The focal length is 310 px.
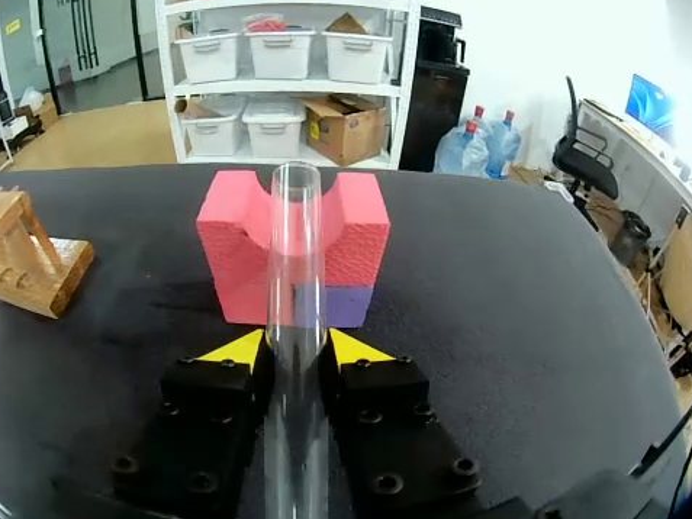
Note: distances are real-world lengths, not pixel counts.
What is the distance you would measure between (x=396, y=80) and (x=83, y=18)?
360.4cm

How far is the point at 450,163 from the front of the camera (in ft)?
4.592

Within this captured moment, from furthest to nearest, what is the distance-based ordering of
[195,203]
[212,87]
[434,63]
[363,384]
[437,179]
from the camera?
[434,63] → [212,87] → [437,179] → [195,203] → [363,384]

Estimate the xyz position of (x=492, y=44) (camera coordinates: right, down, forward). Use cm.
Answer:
(101.5, -132.7, 145.5)

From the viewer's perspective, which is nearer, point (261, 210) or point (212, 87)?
point (261, 210)

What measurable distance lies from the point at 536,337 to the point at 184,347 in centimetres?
22.9

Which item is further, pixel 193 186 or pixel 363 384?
pixel 193 186

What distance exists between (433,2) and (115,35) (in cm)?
322.8

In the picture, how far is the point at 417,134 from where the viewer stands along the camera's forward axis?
1.553 m

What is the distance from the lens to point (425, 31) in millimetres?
1294

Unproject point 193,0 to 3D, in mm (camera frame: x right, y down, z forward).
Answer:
(-619, -1096, 832)

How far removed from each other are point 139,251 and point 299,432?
0.187 m

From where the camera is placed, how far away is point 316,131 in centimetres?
144.8

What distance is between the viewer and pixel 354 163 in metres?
1.514

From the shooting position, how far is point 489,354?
17.5 centimetres

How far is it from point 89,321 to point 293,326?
156 millimetres

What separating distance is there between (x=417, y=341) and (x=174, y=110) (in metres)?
1.500

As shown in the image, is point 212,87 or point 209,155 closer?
point 212,87

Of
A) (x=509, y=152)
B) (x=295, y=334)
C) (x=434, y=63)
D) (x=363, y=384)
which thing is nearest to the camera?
(x=363, y=384)

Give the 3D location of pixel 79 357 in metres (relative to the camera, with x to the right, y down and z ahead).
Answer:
(-0.159, 0.069, 0.128)

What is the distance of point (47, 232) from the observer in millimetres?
188

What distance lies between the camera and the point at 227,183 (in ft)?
0.433

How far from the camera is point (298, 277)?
0.109 m
